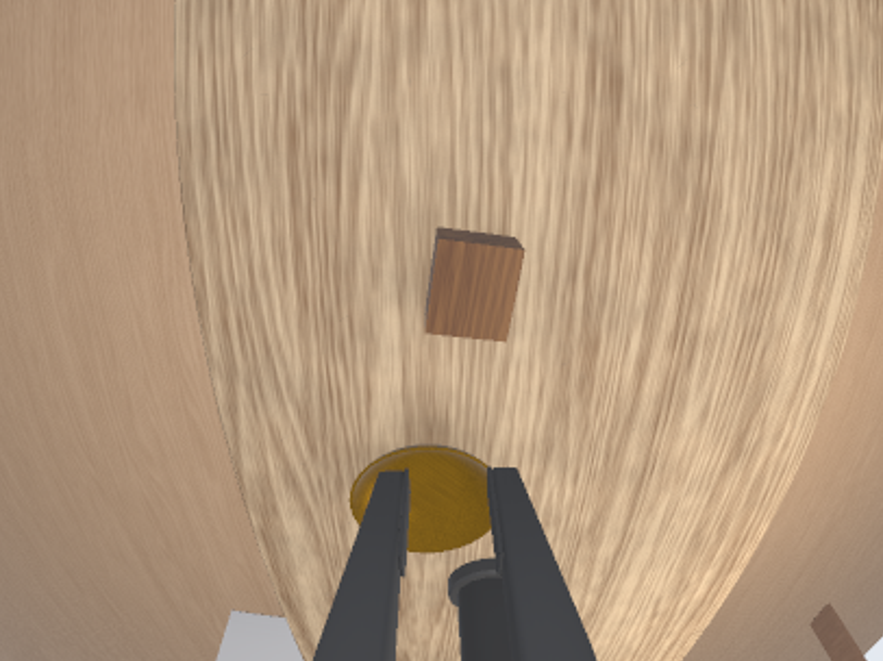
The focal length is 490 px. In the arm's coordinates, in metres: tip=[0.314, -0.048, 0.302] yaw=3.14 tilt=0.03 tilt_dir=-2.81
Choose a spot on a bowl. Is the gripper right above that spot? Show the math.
Bowl: pixel (436, 494)
Going straight down, the gripper lands at: (431, 246)
Error right in the image ≈ -0.005 m
Error up in the image ≈ -0.237 m
Image right, in the arm's axes = (cos(yaw), sin(yaw)) = (cos(3.14), sin(3.14)) = (-1.000, 0.002)
Image up, in the arm's axes = (-sin(yaw), cos(yaw)) = (-0.002, -1.000)
Move = error right * image right + error up * image up = -0.005 * (-1.000, 0.002) + (-0.237) * (-0.002, -1.000) = (0.005, 0.237) m
Goal = tip + move = (0.314, -0.048) + (0.005, 0.237) = (0.319, 0.189) m
Distance to move = sqrt(0.005^2 + 0.237^2) = 0.237 m
Lined up (within 0.02 m)? 0.237 >= 0.02, so no
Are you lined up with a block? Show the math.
Block: pixel (473, 285)
Going straight down, the gripper lands at: (431, 246)
Error right in the image ≈ 0.027 m
Error up in the image ≈ -0.019 m
Image right, in the arm's axes = (cos(yaw), sin(yaw)) = (cos(3.14), sin(3.14)) = (-1.000, 0.002)
Image up, in the arm's axes = (-sin(yaw), cos(yaw)) = (-0.002, -1.000)
Move = error right * image right + error up * image up = 0.027 * (-1.000, 0.002) + (-0.019) * (-0.002, -1.000) = (-0.027, 0.019) m
Goal = tip + move = (0.314, -0.048) + (-0.027, 0.019) = (0.287, -0.029) m
Distance to move = sqrt((-0.027)^2 + 0.019^2) = 0.033 m
Lined up (within 0.02 m)? 0.033 >= 0.02, so no
